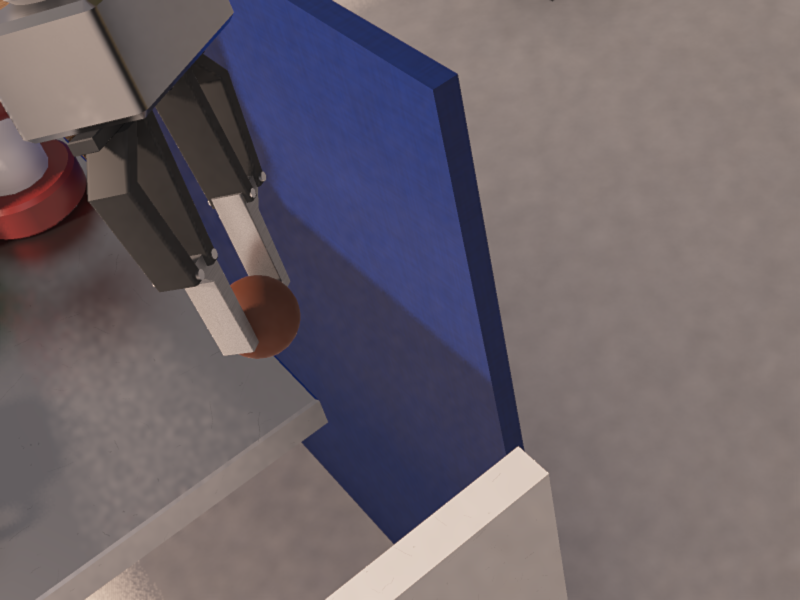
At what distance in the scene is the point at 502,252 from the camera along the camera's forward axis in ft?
6.58

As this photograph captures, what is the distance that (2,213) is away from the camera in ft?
2.90

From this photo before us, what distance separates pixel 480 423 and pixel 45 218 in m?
0.42

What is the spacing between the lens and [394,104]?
2.221ft

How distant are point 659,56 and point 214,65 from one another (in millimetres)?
2029

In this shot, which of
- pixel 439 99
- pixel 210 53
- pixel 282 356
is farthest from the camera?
pixel 282 356

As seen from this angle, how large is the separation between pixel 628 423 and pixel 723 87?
900mm

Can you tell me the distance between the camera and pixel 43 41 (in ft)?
1.20

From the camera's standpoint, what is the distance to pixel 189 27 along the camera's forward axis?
0.41 metres

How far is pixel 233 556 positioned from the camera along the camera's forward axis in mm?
1660

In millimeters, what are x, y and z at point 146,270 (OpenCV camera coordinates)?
(-104, -12, 424)

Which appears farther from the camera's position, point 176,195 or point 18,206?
point 18,206

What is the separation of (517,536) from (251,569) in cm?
124.8

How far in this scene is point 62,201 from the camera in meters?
0.90

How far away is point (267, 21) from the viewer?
777 mm

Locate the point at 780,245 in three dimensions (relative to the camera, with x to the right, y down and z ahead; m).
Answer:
(0.696, -0.100, 1.883)

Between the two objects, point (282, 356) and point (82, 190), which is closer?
point (82, 190)
